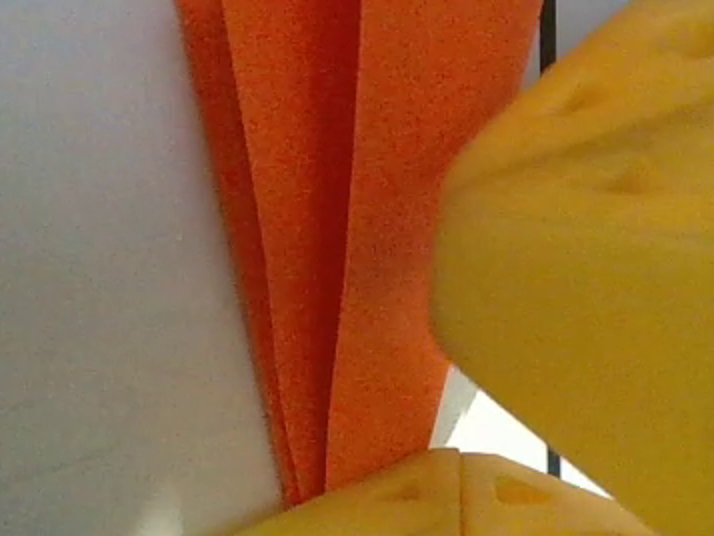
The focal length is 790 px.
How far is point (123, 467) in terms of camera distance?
6.9 centimetres

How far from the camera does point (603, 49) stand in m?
0.067

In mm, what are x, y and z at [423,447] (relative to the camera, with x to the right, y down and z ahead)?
(8, 20, 91)

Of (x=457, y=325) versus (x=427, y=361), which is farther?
(x=427, y=361)

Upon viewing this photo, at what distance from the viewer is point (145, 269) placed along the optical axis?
0.066m

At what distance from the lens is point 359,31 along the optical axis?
69 millimetres

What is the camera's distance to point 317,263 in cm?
7.3

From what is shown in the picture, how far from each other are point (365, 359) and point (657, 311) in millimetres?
36

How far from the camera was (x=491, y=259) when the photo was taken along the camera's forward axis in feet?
0.186

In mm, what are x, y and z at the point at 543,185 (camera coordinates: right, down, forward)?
(13, -6, 55)

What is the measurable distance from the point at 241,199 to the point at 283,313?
0.011m

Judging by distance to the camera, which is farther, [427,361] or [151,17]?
[427,361]

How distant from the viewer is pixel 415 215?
7.8 cm

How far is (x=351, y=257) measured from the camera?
74 mm

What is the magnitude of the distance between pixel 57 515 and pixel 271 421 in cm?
2.0

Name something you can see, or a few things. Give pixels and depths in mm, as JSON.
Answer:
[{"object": "paper", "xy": [385, 121], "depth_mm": 72}]

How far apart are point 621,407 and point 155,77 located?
0.043m
